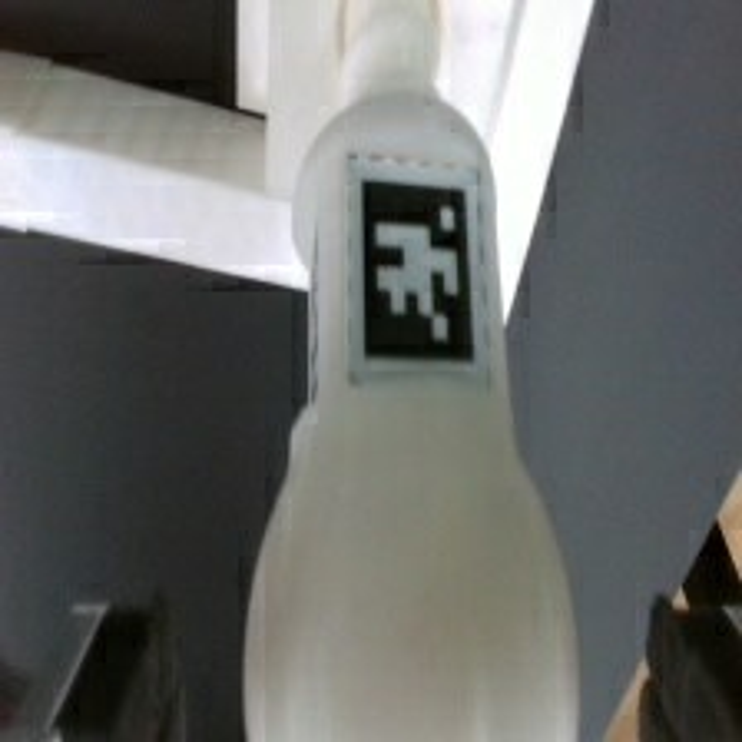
[INFO] which farther the square black-and-white tag or the bulb: The square black-and-white tag.
[INFO] the square black-and-white tag est. width: 24 mm.
[INFO] the bulb at (x=412, y=584) → the square black-and-white tag at (x=415, y=250) length: 36 mm.
